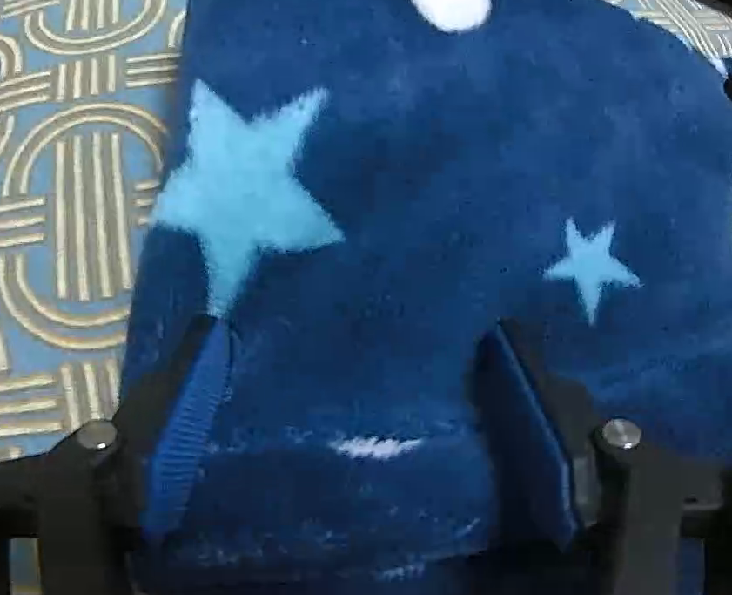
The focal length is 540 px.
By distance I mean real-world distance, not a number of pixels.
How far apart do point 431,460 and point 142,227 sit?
0.107 metres

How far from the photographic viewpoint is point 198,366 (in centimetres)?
9.5

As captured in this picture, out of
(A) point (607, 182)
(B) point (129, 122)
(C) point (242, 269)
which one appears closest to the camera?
(C) point (242, 269)

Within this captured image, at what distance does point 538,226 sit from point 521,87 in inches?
1.58

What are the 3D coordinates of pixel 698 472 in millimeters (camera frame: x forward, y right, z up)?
(73, 54, -32)

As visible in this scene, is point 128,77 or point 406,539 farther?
point 128,77

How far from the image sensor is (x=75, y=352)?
13.1cm

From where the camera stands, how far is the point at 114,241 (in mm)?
146

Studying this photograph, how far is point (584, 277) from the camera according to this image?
0.126 m

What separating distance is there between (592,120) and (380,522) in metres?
0.116

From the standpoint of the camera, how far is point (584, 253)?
12.7 cm

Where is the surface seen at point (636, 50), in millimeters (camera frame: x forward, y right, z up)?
(145, 91, 77)

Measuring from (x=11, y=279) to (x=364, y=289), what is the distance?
10.7 centimetres

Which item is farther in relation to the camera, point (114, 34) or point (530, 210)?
point (114, 34)

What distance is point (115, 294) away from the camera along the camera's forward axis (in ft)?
0.460

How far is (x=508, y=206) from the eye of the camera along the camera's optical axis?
0.124 m

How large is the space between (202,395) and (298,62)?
7.9 cm

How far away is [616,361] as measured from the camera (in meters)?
0.126

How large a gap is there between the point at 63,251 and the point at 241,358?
7.6cm

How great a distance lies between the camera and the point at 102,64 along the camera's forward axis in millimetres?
169

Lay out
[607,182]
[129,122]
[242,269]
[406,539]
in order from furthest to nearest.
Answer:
[129,122], [607,182], [242,269], [406,539]

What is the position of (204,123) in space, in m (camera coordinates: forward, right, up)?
(0.110, -0.036, 0.038)
